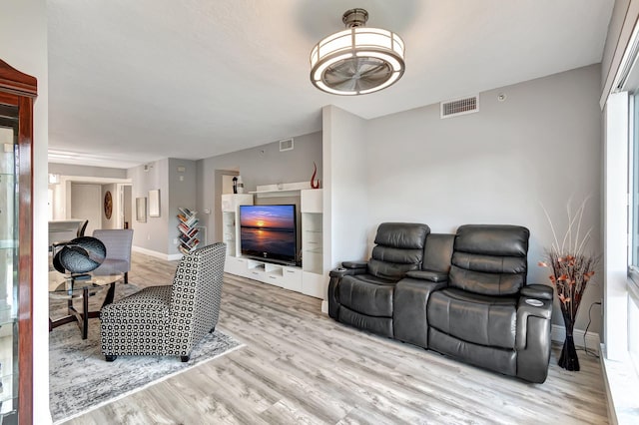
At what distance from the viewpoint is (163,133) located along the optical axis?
15.9ft

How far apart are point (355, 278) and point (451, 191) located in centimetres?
154

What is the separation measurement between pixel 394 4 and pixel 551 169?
7.30 ft

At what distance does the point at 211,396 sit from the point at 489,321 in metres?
2.13

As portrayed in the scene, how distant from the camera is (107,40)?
2.17m

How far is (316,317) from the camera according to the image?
3.46 meters

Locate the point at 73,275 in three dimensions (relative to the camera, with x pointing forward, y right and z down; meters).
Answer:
(3.11, -2.66, 0.68)

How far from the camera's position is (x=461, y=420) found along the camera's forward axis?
1771 millimetres

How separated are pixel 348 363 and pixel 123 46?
314 cm

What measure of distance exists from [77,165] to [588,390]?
35.5 ft

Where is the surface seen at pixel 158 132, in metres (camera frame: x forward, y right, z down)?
(4.80, -2.69, -1.34)

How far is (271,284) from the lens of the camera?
495 centimetres

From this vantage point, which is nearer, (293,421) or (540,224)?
(293,421)

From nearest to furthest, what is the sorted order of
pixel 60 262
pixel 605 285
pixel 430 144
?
pixel 605 285
pixel 60 262
pixel 430 144

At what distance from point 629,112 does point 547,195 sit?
92 cm

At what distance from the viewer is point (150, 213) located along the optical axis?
7789mm

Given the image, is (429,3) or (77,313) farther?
(77,313)

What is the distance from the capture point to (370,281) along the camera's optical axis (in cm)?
311

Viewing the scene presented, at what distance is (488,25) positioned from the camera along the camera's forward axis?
2.03 meters

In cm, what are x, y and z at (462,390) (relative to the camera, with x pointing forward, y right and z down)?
(206, 103, 128)

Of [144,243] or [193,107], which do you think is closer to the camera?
[193,107]

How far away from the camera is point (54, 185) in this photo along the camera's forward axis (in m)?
8.77

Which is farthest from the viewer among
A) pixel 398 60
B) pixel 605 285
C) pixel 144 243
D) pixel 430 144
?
pixel 144 243
